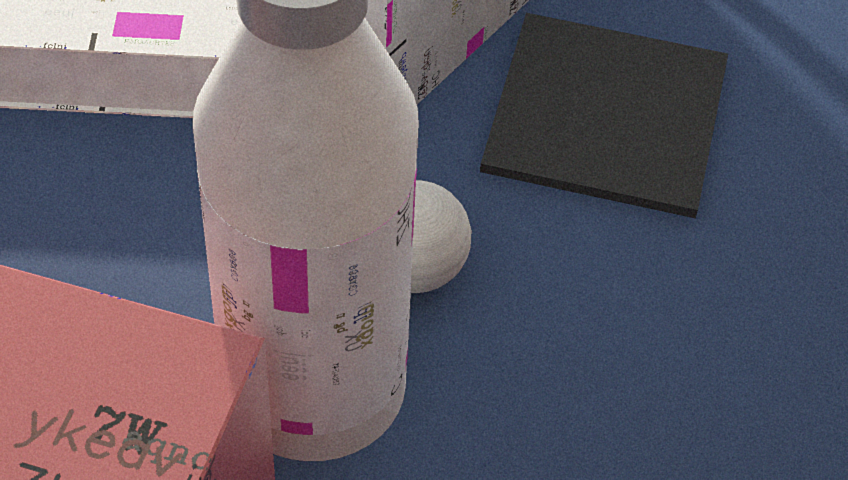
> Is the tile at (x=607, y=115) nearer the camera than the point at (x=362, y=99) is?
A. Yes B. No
B. No
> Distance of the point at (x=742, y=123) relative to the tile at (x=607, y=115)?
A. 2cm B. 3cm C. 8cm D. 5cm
D. 5cm
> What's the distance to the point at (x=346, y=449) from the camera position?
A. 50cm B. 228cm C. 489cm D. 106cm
A. 50cm
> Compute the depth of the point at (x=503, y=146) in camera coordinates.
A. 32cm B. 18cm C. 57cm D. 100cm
C. 57cm
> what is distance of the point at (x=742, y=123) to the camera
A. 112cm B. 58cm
B. 58cm
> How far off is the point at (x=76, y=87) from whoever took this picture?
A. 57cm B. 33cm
A. 57cm
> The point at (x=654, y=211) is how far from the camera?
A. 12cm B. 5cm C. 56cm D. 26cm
C. 56cm
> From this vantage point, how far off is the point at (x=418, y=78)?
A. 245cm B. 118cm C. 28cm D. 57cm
D. 57cm
